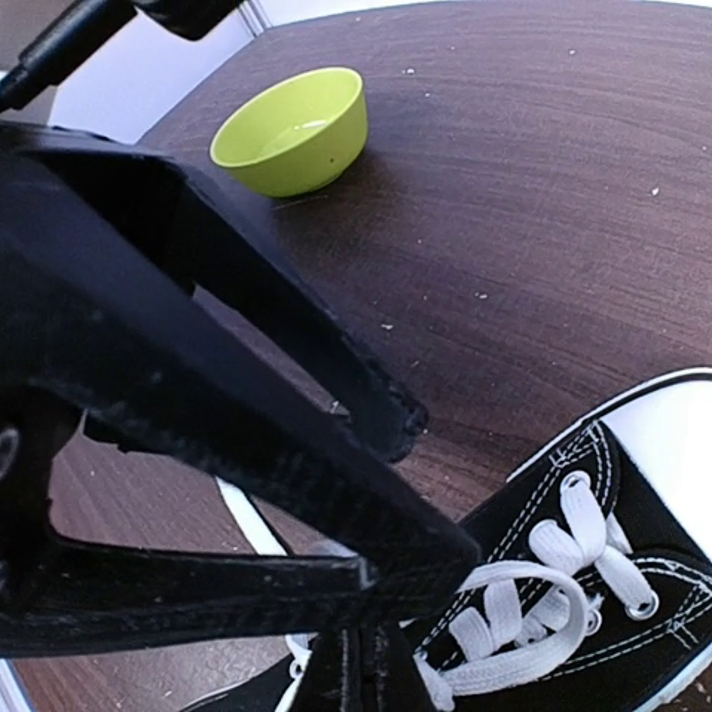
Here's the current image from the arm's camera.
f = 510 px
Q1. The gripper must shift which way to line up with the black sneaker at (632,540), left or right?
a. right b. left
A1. a

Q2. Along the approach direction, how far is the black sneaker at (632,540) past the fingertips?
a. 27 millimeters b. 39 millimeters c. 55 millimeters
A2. a

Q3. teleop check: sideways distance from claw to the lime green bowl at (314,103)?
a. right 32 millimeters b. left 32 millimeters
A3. b

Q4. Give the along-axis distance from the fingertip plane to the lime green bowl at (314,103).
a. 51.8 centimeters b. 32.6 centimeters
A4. b

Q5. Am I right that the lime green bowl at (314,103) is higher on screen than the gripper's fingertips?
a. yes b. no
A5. a

